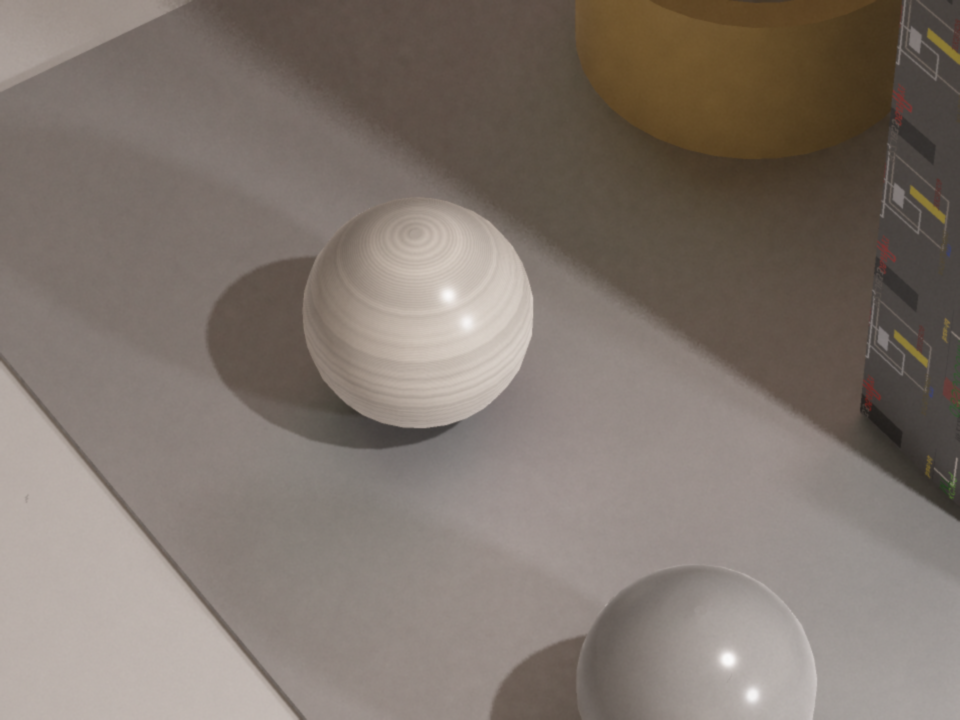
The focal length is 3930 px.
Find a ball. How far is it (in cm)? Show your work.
Location: (418, 312)
Opposite edges: (303, 312), (532, 312)
Apparent size = 532 - 303 = 229 px
Actual size ≈ 5.6 cm
Distance = focal length × actual size / apparent size = 3930 × 5.6 / 229 = 96.1 cm
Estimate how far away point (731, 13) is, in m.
1.01
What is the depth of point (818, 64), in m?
1.02
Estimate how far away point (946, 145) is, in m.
0.89
